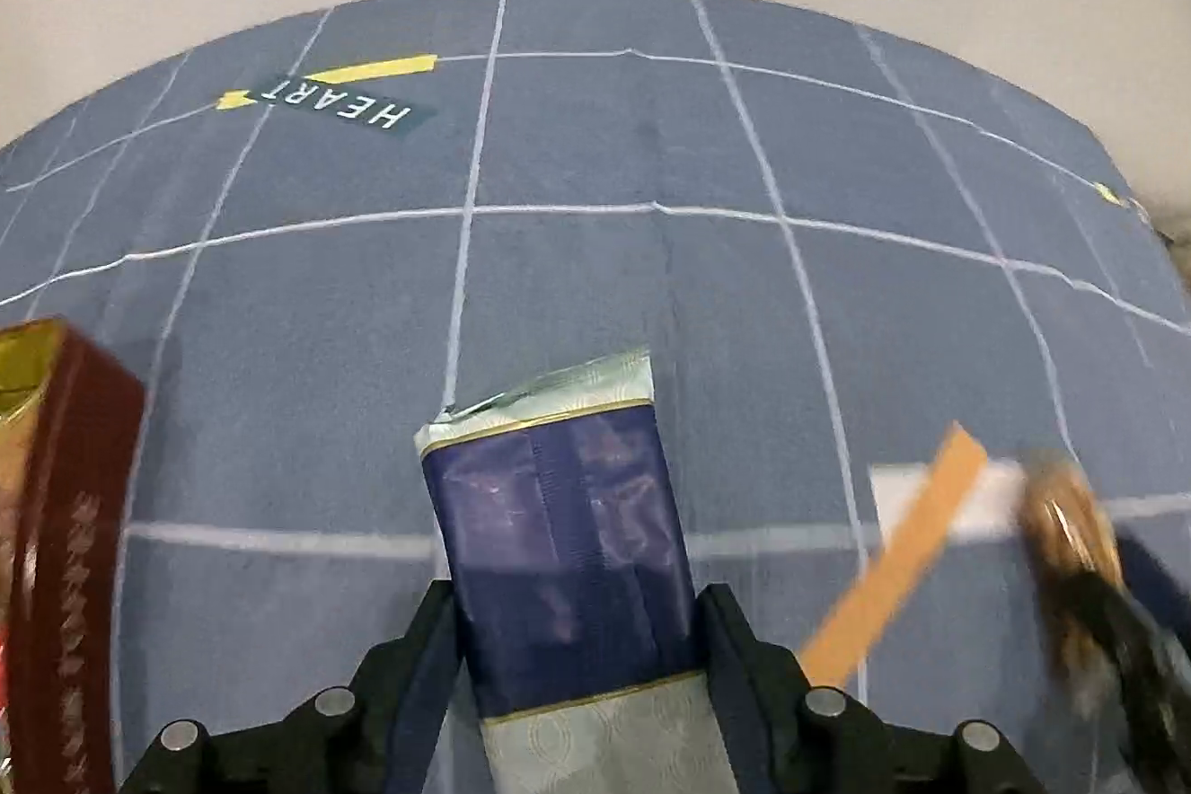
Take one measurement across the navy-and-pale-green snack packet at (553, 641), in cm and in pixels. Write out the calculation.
True span ~ 4.6 cm
Edges: (466, 664), (694, 605)
Span in pixels = sqrt((694 - 466)**2 + (664 - 605)**2) = 236 px
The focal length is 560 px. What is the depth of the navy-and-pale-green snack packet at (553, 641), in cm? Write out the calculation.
Depth = focal length * true span / span in pixels = 560 * 4.6 / 236 = 10.9 cm
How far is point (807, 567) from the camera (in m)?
0.140
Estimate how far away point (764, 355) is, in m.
0.162
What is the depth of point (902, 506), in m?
0.147
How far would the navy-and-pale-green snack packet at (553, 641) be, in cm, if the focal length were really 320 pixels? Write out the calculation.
Depth = focal length * true span / span in pixels = 320 * 4.6 / 236 = 6.2 cm
